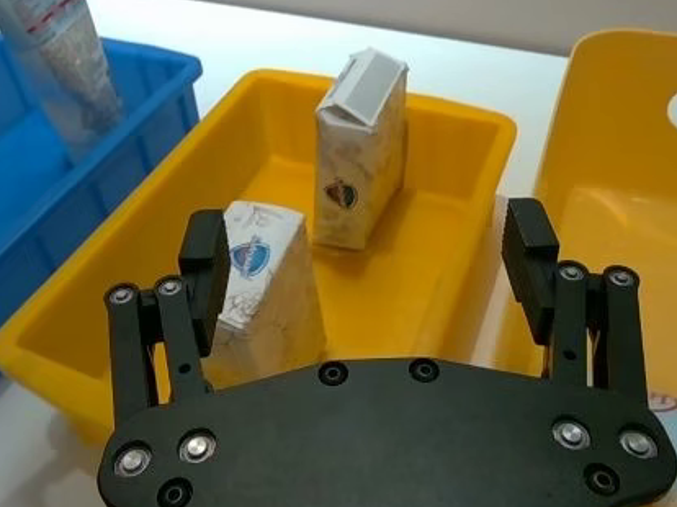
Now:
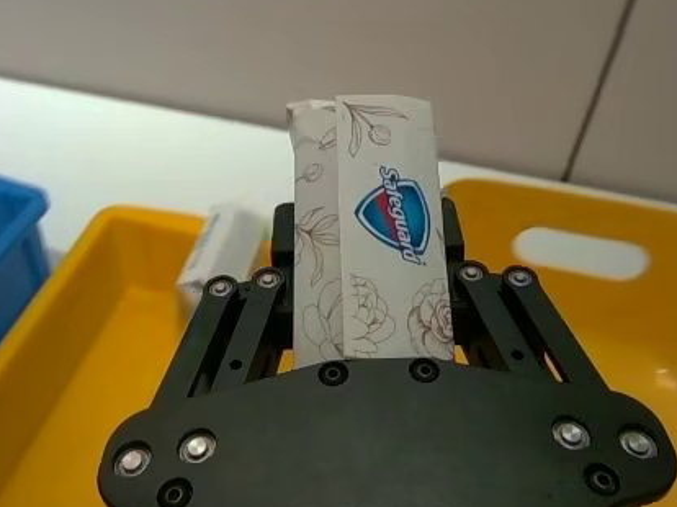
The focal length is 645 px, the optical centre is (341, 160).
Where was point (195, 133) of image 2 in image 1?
[338, 34]
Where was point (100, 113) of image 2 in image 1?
[251, 19]
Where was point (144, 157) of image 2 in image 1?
[290, 54]
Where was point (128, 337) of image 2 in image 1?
[270, 197]
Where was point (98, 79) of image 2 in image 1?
out of view
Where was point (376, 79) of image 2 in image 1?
out of view
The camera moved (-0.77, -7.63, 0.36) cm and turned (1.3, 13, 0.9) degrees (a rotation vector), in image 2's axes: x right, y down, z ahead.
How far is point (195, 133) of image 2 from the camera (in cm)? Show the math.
In image 1: (338, 34)
Lens distortion: small
Without the rotation = (338, 34) rotated by (-1.3, -13, -0.9) degrees = (187, 47)
Disparity in y = 47 - 133 = -86 px
Pixels from centre = 47 - 160 = -113 px
Depth = (focal length * move down - pixels from centre * move ahead) / disparity = (645 * (-7.63) - (-113) * 0.36) / (-86) = (-4921.35 - (-40.68)) / (-86) = -4880.67 / (-86) = 56.8 cm
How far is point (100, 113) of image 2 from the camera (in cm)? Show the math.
In image 1: (251, 19)
Lens distortion: small
Without the rotation = (251, 19) rotated by (-1.3, -13, -0.9) degrees = (93, 29)
Disparity in y = 29 - 113 = -84 px
Pixels from centre = 29 - 160 = -131 px
Depth = (focal length * move down - pixels from centre * move ahead) / disparity = (645 * (-7.63) - (-131) * 0.36) / (-84) = (-4921.35 - (-47.16)) / (-84) = -4874.19 / (-84) = 58.0 cm
